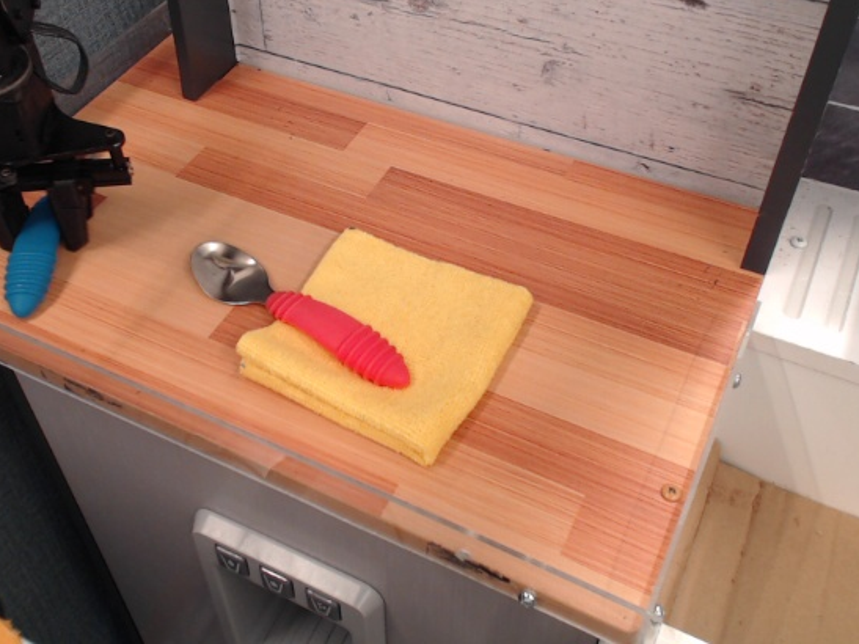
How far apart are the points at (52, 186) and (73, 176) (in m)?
0.01
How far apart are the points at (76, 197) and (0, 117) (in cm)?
5.5
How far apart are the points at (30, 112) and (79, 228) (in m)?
0.07
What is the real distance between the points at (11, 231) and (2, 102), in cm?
8.8
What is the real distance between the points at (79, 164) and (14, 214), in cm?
5.9
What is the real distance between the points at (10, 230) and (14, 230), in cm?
0.8
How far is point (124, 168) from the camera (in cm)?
47.4
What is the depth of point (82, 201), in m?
0.47
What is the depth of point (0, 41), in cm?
40.6
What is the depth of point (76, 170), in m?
0.47
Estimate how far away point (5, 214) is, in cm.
48.4
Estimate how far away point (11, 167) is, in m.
0.45
